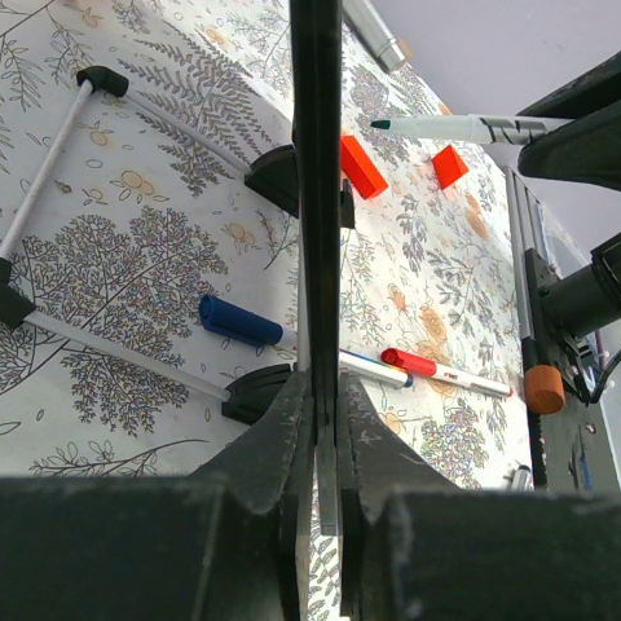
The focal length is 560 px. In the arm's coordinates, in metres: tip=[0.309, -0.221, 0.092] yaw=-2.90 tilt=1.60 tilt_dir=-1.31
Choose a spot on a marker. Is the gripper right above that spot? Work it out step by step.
Marker: pixel (418, 365)
Spot straight below the gripper: (166, 490)
Error right in the image: about 0.142 m
Error up in the image: about 0.122 m
Image right, in the arm's axes = (cos(yaw), sin(yaw)) = (cos(-2.90), sin(-2.90)) = (-0.971, -0.239)
Image up, in the arm's axes = (-sin(yaw), cos(yaw)) = (0.239, -0.971)
Move = error right * image right + error up * image up = 0.142 * (-0.971, -0.239) + 0.122 * (0.239, -0.971) = (-0.109, -0.152) m
Target = tip + move = (0.309, -0.221) + (-0.109, -0.152) = (0.200, -0.373) m
Length of the move = sqrt((-0.109)^2 + (-0.152)^2) = 0.187 m
Lined up (within 0.02 m)? 0.187 >= 0.02, so no
